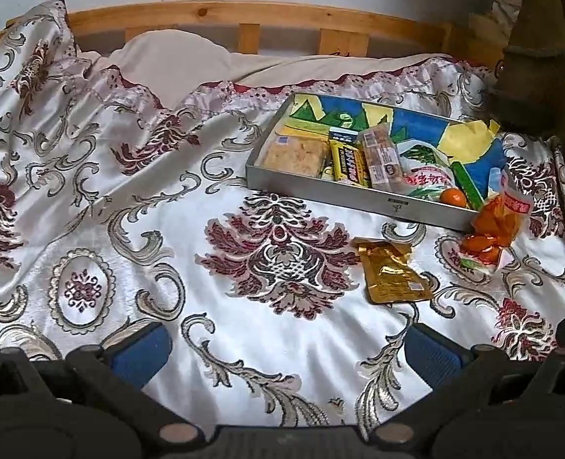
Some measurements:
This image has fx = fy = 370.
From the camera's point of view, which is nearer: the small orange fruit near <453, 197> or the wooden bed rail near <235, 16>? small orange fruit
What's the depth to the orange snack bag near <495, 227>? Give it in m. 0.367
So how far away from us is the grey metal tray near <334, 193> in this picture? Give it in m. 0.428
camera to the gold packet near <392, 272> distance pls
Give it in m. 0.357
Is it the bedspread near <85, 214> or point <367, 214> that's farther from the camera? point <367, 214>
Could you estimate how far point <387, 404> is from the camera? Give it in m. 0.248
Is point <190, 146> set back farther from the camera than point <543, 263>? Yes.
